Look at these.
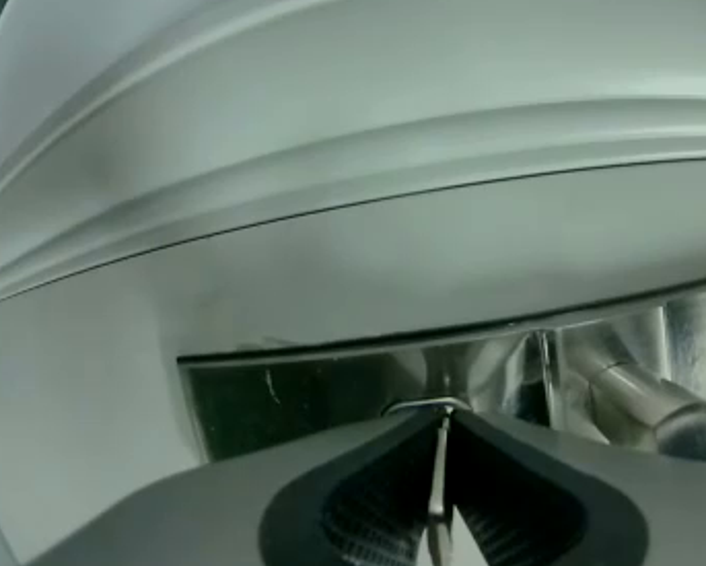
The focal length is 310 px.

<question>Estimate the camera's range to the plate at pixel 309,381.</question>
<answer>The camera sees the plate at pixel 309,381 at a depth of 13 centimetres.</answer>
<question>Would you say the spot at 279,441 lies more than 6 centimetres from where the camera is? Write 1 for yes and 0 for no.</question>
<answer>1</answer>
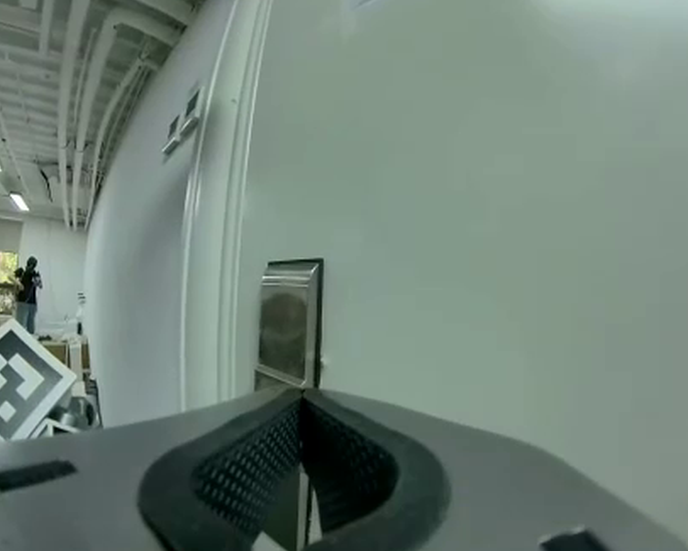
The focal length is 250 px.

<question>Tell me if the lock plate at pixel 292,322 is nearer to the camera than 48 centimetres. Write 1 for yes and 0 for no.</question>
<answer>1</answer>
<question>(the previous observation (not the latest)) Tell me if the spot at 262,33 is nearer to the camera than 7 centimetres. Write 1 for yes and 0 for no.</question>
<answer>0</answer>
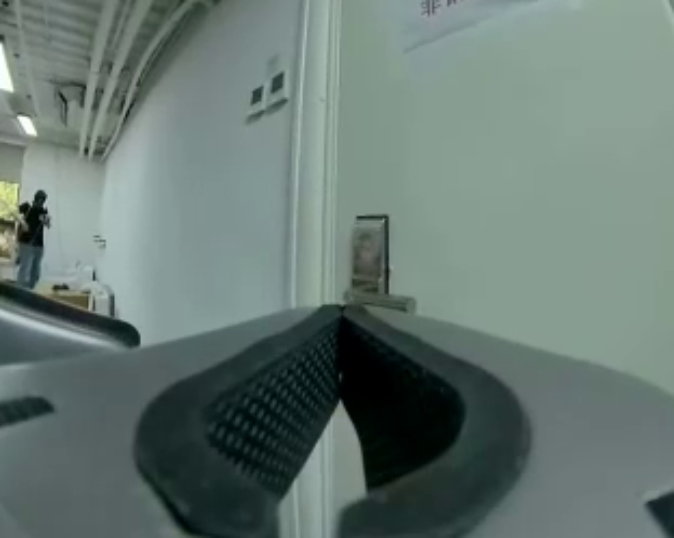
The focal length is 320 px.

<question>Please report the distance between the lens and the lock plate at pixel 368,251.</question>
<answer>The distance from the camera to the lock plate at pixel 368,251 is 56 centimetres.</answer>
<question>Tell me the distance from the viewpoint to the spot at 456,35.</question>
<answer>From where the picture was taken, the spot at 456,35 is about 39 centimetres away.</answer>
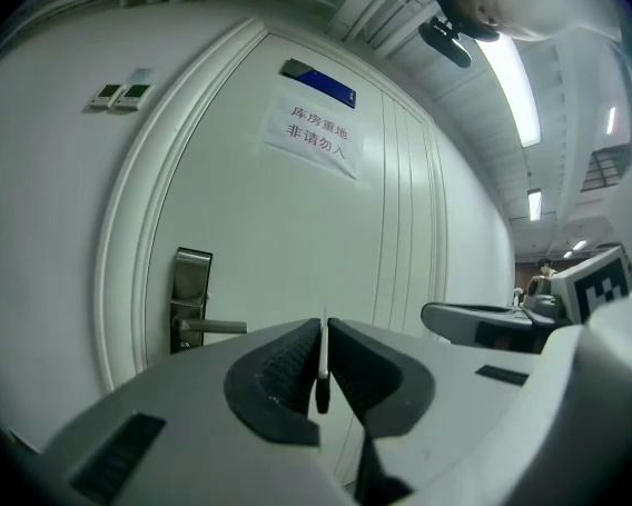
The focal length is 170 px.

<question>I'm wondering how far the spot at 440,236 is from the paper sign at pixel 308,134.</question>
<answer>Going straight from the paper sign at pixel 308,134 to the spot at 440,236 covers 68 centimetres.</answer>
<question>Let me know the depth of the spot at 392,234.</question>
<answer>The image puts the spot at 392,234 at a depth of 52 centimetres.</answer>
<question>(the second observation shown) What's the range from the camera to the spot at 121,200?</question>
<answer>The range from the camera to the spot at 121,200 is 96 centimetres.</answer>
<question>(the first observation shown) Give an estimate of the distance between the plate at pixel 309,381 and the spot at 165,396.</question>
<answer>The real-world distance between the plate at pixel 309,381 and the spot at 165,396 is approximately 10 centimetres.</answer>
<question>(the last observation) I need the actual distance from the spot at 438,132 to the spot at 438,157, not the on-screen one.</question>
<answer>The actual distance between the spot at 438,132 and the spot at 438,157 is close to 33 centimetres.</answer>
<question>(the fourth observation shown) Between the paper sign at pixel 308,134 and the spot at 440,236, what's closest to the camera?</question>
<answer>Comparing how far the paper sign at pixel 308,134 and the spot at 440,236 are from the camera, the nearer is the paper sign at pixel 308,134.</answer>
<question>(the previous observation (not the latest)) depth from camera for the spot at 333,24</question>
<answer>The spot at 333,24 is at a depth of 58 centimetres.</answer>
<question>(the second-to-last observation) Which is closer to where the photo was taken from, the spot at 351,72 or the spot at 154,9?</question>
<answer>Looking at the spot at 351,72 and the spot at 154,9, the camera sits closer to the spot at 351,72.</answer>
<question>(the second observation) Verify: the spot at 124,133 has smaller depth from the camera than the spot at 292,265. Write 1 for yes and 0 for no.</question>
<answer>0</answer>
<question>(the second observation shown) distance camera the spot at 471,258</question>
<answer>The range from the camera to the spot at 471,258 is 15 centimetres.</answer>
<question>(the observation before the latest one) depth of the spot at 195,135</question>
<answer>The image puts the spot at 195,135 at a depth of 126 centimetres.</answer>
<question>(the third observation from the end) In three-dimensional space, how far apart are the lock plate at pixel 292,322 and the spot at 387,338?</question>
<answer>Measured in 3D, the distance from the lock plate at pixel 292,322 to the spot at 387,338 is 9 centimetres.</answer>
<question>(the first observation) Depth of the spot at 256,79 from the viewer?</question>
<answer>Judging by eye, the spot at 256,79 is 13 centimetres from the camera.</answer>
